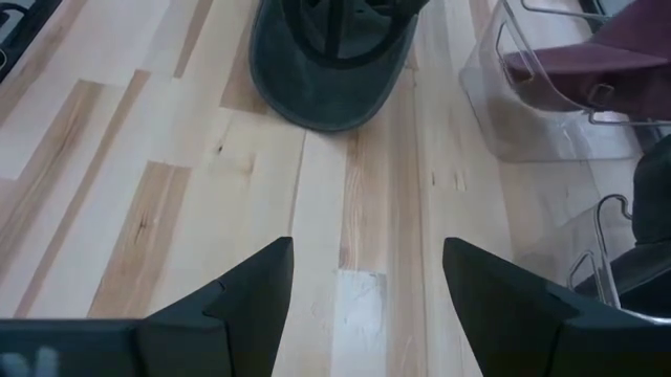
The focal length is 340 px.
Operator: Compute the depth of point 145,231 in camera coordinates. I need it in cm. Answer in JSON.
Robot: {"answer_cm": 27.0}
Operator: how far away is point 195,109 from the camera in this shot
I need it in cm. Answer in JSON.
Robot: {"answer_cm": 33.1}
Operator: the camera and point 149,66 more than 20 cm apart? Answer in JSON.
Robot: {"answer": true}
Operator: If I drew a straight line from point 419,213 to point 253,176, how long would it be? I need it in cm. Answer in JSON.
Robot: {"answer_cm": 16.3}
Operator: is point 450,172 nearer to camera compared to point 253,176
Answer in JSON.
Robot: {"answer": false}
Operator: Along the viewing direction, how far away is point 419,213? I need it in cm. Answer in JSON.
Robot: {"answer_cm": 33.3}
